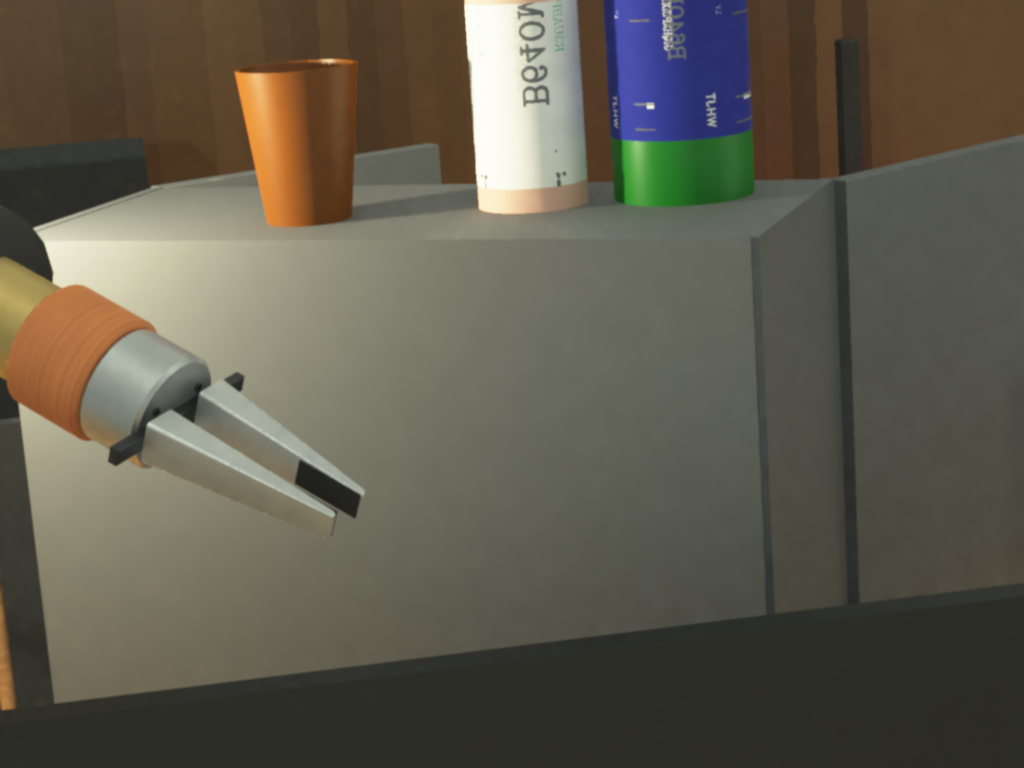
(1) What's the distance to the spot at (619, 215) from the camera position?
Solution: In this image, the depth of the spot at (619, 215) is roughly 1.38 metres.
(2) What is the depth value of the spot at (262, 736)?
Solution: From the look of it, the spot at (262, 736) is 1.13 metres from the camera.
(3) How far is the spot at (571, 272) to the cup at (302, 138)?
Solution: The distance from the spot at (571, 272) to the cup at (302, 138) is 0.20 metres.
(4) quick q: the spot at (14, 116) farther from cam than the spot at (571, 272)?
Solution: Yes
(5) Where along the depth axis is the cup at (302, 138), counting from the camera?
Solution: The camera sees the cup at (302, 138) at a depth of 1.40 metres.
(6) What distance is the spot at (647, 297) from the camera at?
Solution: The spot at (647, 297) is at a depth of 1.30 metres.
